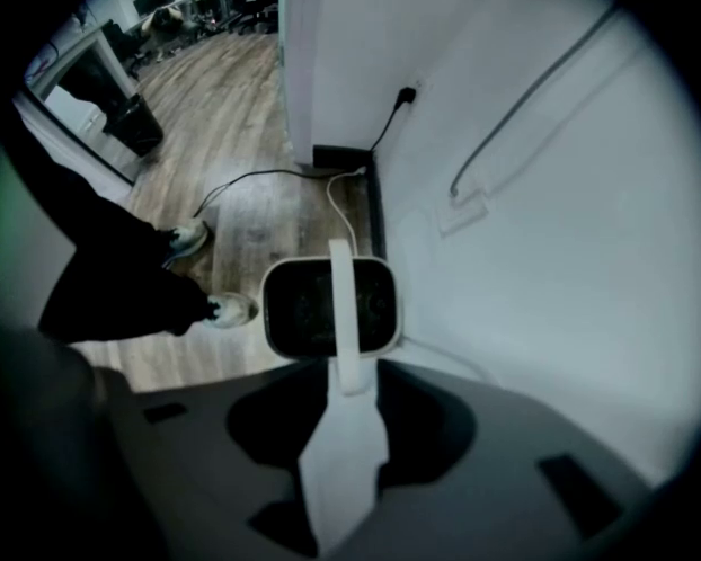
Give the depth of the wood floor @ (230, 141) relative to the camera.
48.5 cm.
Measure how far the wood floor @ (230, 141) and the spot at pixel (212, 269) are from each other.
53.7 cm.
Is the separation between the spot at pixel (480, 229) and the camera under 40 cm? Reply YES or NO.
YES.
